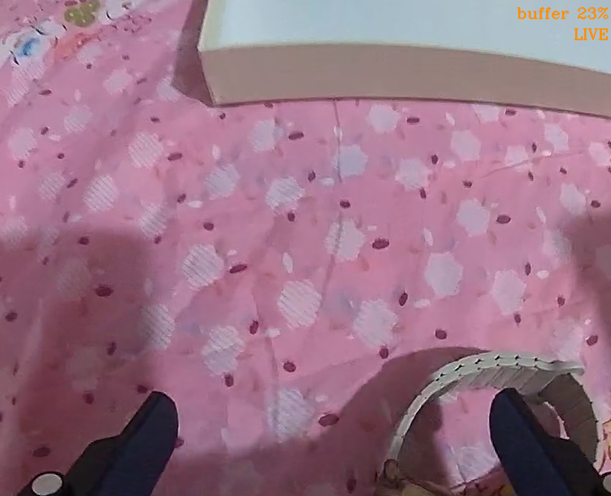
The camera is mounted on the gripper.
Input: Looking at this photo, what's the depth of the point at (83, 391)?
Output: approx. 0.132 meters
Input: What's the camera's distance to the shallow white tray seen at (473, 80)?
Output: approx. 0.175 meters
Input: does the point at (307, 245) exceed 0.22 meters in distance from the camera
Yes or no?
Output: no
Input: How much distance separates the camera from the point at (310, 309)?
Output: approx. 0.146 meters
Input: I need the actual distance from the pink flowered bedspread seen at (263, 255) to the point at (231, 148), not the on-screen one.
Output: approx. 0.053 meters
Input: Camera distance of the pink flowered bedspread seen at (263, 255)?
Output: approx. 0.156 meters
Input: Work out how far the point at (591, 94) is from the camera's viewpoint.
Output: approx. 0.173 meters
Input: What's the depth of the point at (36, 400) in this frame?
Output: approx. 0.130 meters
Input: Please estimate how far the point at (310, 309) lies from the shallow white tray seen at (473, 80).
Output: approx. 0.124 meters
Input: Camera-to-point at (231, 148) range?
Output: approx. 0.178 meters
